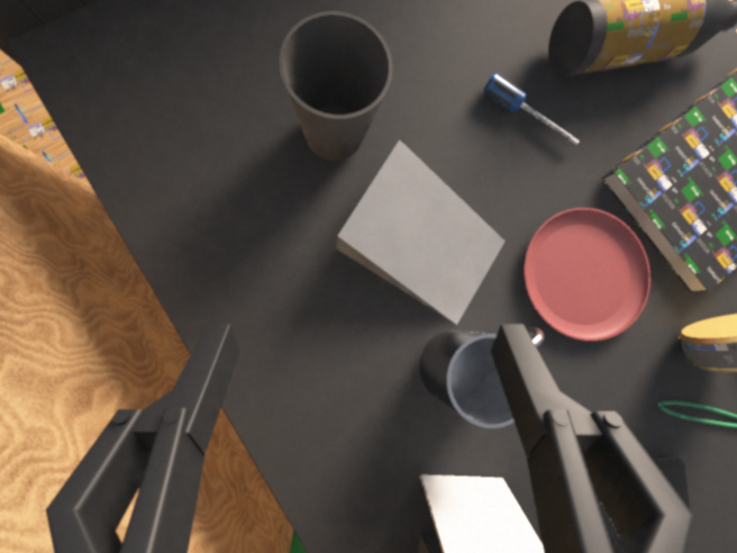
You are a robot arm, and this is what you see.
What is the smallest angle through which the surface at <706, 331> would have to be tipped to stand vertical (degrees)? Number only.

0

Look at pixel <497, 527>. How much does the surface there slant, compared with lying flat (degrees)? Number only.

71

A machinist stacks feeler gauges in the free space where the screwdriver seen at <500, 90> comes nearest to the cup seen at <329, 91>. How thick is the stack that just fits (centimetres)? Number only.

14

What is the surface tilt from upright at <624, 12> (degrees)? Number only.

84

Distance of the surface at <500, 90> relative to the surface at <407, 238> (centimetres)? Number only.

20

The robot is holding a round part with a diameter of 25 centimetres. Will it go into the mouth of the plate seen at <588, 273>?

no

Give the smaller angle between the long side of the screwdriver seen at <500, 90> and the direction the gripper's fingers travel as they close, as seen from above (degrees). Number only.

33

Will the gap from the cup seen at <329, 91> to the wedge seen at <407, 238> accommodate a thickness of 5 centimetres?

no

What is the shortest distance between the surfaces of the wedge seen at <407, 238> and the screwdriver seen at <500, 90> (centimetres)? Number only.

13

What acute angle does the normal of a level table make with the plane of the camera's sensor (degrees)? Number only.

80

